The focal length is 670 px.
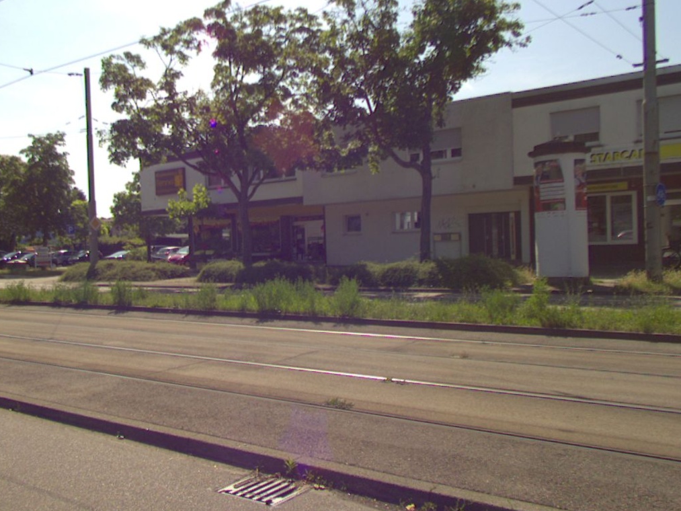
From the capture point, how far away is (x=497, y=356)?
8972 mm

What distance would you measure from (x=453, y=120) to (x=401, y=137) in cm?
759

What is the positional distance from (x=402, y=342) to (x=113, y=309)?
8.28 m

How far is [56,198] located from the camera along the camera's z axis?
143 feet

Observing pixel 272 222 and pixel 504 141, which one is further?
pixel 272 222

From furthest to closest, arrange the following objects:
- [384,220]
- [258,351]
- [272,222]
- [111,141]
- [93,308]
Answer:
[272,222] → [384,220] → [111,141] → [93,308] → [258,351]

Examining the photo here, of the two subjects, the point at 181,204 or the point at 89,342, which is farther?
the point at 181,204

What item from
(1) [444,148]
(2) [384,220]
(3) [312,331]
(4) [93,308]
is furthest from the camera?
(2) [384,220]

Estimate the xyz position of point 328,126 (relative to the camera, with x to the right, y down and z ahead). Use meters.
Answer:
(-0.53, -4.79, 26.03)

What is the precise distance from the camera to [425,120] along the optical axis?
23.4m

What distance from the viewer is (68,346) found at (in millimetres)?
10147

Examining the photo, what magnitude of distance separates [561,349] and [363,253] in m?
24.9

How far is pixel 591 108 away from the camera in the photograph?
2705 centimetres

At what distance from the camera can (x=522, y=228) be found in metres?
30.3

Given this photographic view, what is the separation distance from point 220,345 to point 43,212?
1629 inches

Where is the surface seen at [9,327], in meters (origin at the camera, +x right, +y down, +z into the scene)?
(-6.89, 1.46, 13.12)

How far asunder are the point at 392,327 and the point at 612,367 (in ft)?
13.8

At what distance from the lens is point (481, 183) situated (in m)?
29.0

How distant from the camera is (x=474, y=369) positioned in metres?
7.99

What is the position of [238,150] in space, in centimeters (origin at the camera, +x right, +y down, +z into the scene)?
(-397, -398, 2575)

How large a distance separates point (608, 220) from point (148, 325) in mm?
26776

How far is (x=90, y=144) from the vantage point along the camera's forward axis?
32.1 m

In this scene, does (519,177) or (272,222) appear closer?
(519,177)
